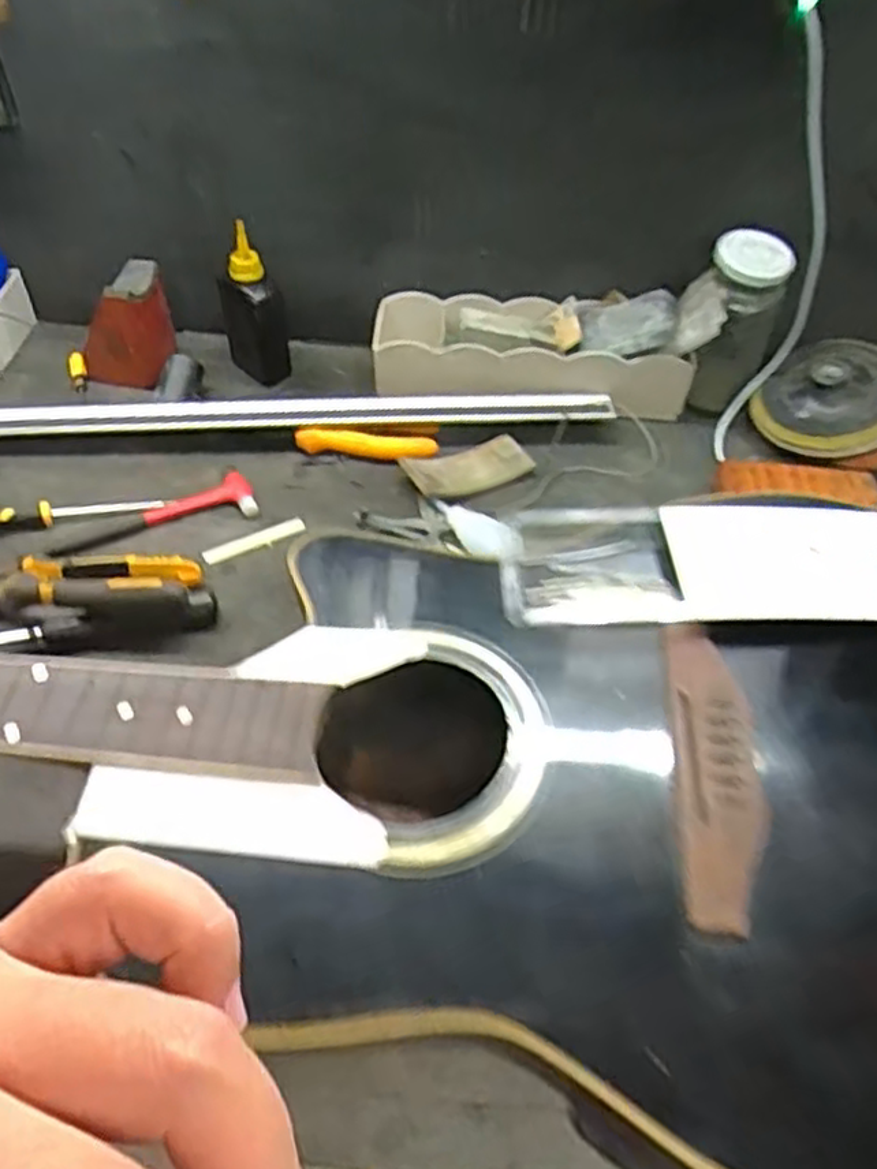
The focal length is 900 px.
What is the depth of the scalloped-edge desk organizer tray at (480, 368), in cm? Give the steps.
Edge pixels: (372, 337), (693, 368)
Actual size across the view ≈ 28.5 cm
Size in pixels = sqrt((693 - 372)^2 + (368 - 337)^2) = 322 px
Distance from the camera = focal length * actual size / size in pixels = 900 * 28.5 / 322 = 79.7 cm
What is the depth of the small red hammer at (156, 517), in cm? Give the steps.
Edge pixels: (48, 549), (258, 504)
Actual size across the view ≈ 16.5 cm
Size in pixels = sqrt((258 - 48)^2 + (549 - 504)^2) = 215 px
Distance from the camera = focal length * actual size / size in pixels = 900 * 16.5 / 215 = 69.1 cm
